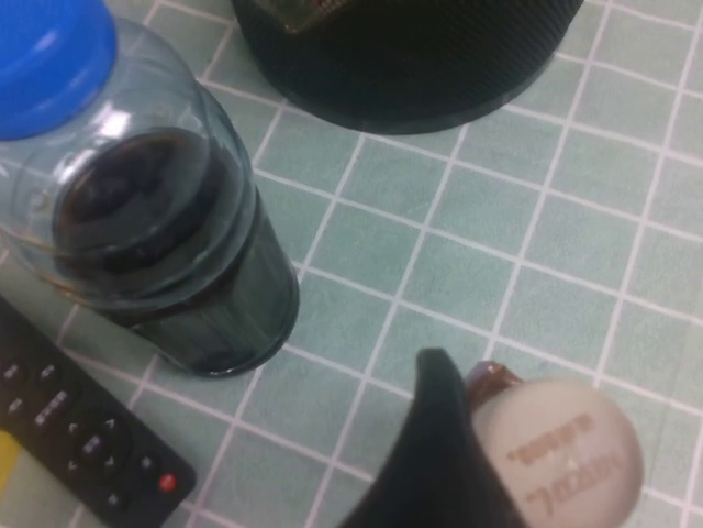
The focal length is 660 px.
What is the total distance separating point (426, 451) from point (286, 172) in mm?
295

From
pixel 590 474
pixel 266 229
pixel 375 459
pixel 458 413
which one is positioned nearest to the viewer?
pixel 458 413

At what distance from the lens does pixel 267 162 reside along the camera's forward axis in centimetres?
36.5

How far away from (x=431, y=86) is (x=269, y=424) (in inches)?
7.40

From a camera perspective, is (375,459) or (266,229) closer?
(266,229)

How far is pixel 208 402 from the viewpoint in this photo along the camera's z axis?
0.324 meters

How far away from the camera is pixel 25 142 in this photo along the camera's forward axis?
0.163m

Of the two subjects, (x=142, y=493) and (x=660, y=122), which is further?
(x=660, y=122)

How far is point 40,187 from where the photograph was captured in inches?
6.61

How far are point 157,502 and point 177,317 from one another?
0.348 ft

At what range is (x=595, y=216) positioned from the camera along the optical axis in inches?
13.35

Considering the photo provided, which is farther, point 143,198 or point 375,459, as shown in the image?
point 375,459

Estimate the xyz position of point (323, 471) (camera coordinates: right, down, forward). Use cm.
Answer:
(-1.2, 8.9, 30.7)

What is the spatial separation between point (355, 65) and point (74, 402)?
214mm

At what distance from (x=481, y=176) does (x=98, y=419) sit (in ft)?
0.734

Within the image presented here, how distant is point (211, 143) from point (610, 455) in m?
0.130

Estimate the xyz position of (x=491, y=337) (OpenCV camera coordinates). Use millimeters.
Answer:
(69, 28, 322)

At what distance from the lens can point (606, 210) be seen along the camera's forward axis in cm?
34.0

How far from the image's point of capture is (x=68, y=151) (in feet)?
0.542

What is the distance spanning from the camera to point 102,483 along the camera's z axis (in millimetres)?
294

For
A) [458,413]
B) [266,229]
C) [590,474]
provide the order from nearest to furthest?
[458,413]
[590,474]
[266,229]

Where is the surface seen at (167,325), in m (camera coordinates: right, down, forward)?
(-0.063, 0.016, 0.233)

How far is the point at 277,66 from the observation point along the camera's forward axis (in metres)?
0.364
